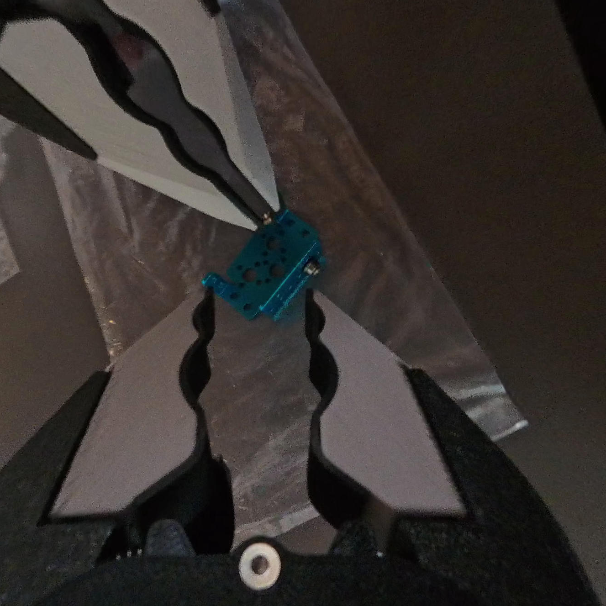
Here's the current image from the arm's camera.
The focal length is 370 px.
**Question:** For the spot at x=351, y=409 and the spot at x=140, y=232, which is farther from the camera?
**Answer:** spot at x=140, y=232

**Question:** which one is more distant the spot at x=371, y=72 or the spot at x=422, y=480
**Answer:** spot at x=371, y=72

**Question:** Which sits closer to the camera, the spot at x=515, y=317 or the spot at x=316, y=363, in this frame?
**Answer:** spot at x=316, y=363

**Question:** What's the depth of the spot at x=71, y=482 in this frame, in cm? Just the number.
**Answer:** 6.0

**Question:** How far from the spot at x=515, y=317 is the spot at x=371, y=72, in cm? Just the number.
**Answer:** 14.8

